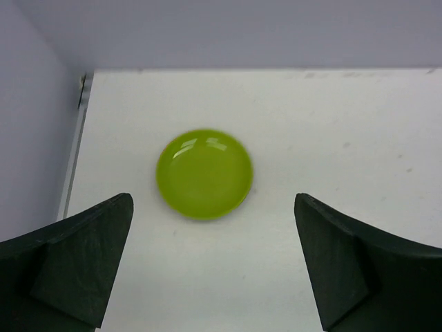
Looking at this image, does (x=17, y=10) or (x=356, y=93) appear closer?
(x=17, y=10)

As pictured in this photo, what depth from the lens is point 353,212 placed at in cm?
42.0

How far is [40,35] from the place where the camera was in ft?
1.409

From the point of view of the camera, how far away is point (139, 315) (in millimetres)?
379

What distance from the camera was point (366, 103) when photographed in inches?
19.08

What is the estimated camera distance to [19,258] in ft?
0.223

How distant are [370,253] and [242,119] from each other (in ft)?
1.383

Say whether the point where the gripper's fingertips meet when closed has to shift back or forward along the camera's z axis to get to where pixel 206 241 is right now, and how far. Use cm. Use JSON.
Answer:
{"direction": "forward", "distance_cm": 26.1}

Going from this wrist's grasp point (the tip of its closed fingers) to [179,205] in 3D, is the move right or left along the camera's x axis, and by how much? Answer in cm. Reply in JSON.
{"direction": "left", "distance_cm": 6.0}

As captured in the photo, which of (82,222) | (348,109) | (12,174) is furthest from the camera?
(348,109)

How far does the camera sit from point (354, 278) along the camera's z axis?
0.269ft

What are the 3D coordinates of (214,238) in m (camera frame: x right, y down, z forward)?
(-0.013, 0.106, 0.412)

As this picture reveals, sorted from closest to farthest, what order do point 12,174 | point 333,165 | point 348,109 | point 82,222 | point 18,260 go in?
point 18,260 → point 82,222 → point 12,174 → point 333,165 → point 348,109

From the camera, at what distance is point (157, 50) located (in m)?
0.474

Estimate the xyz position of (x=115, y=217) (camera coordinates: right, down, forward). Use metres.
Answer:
(-0.051, 0.023, 0.128)

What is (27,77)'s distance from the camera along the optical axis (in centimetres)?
40.1

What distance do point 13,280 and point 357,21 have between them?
0.508 meters

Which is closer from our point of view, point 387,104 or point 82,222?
point 82,222

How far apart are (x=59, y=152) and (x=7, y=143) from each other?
105 mm

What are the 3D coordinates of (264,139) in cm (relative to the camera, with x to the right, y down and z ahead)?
(7.1, -5.1, 46.5)

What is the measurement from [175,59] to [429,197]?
490mm

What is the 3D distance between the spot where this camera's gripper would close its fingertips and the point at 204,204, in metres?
0.270

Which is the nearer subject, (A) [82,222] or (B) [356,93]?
(A) [82,222]

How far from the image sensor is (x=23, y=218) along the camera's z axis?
1.303 ft

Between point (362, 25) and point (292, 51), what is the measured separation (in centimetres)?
11.3

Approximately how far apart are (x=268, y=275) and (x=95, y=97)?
435 millimetres

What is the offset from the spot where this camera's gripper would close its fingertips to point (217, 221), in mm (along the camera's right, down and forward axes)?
(-2, 64, 271)
